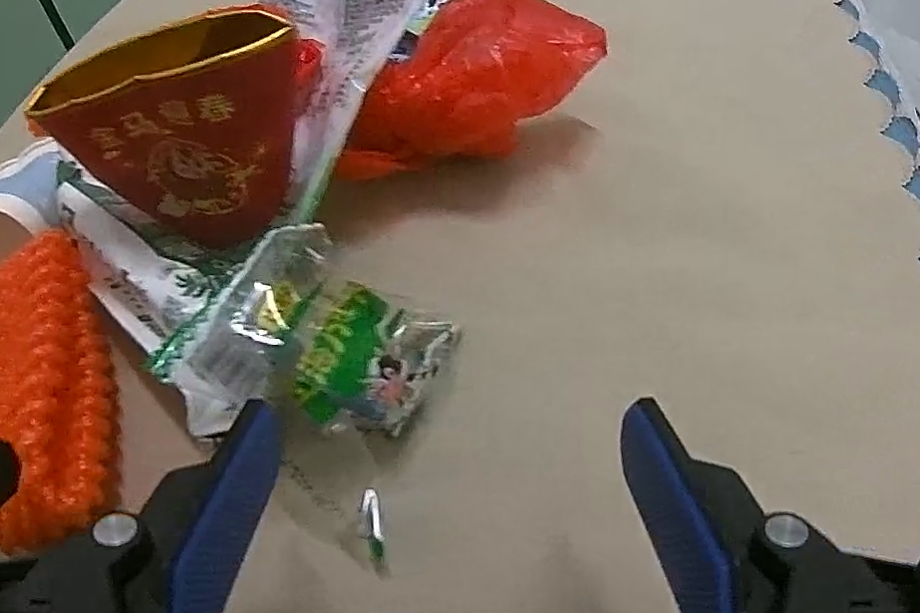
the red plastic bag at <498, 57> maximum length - 3 in.
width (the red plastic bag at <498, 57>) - 2 in.
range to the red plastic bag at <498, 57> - 8 in.
